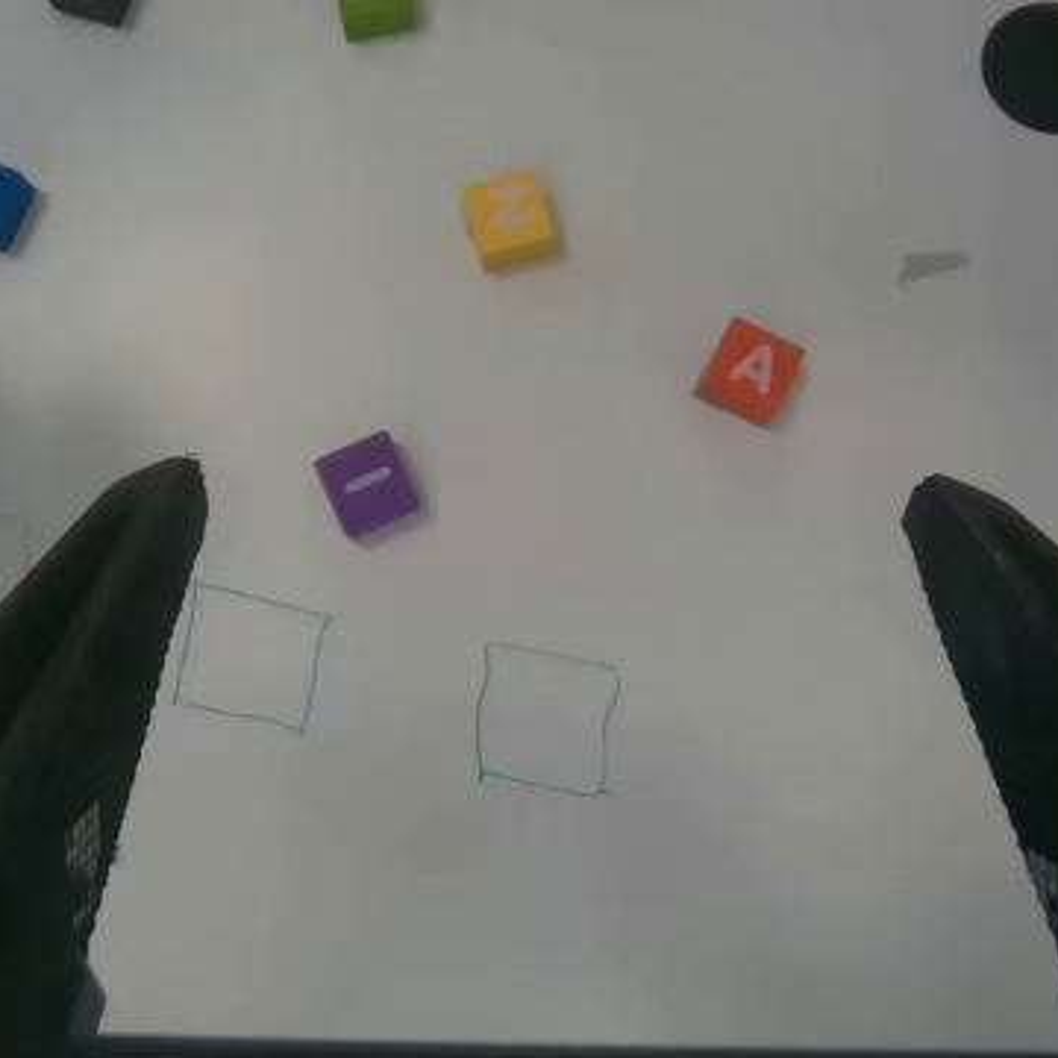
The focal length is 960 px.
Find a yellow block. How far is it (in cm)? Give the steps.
Location: (506, 216)
Edges: (500, 176), (523, 264)
Apparent size = √((523 - 500)² + (264 - 176)²) = 91 px
True size ≈ 3.4 cm
Distance from the camera = focal length × true size / apparent size = 960 × 3.4 / 91 = 35.9 cm
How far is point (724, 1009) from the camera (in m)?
0.336
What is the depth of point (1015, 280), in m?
0.377
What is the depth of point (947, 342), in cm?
37.3
